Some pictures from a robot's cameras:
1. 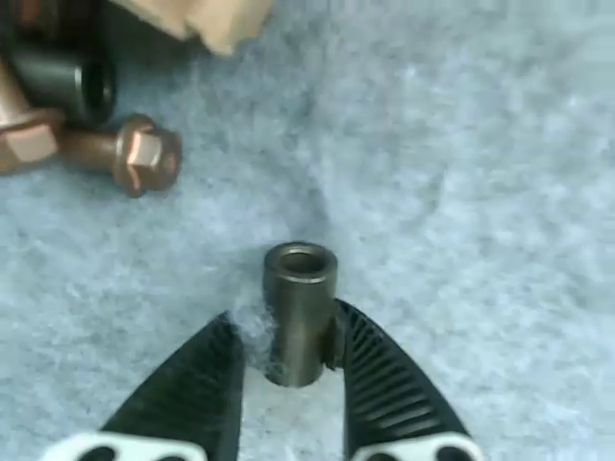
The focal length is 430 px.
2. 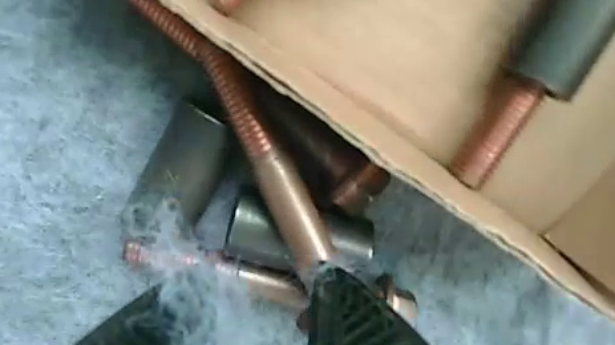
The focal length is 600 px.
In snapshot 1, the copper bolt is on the left.
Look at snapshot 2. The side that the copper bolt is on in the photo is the right.
